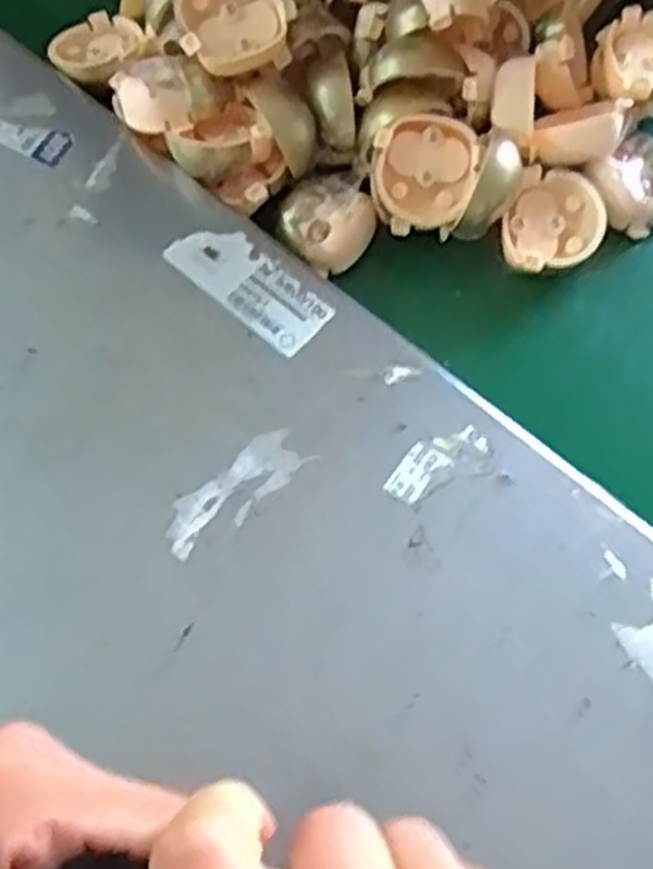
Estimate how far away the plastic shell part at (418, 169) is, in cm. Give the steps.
Edges: (441, 115), (441, 238)
Real size ≈ 5.8 cm
Size in the image = 238 - 115 = 123 px
Focal length ≈ 900 px
Distance from the camera = focal length * real size / size in the image = 900 * 5.8 / 123 = 42.4 cm
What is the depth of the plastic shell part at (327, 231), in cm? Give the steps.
Edges: (292, 190), (364, 254)
Real size ≈ 4.6 cm
Size in the image = sqrt((364 - 292)^2 + (254 - 190)^2) = 96 px
Distance from the camera = focal length * real size / size in the image = 900 * 4.6 / 96 = 43.1 cm
